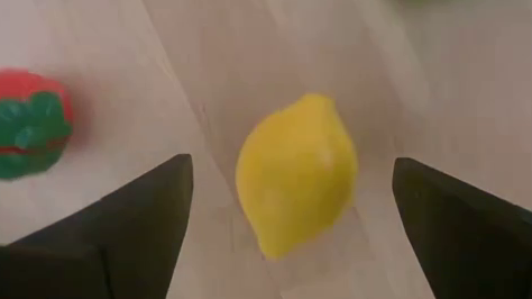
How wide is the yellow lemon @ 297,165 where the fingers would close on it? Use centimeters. 4.4
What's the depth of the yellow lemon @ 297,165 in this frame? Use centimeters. 11.5
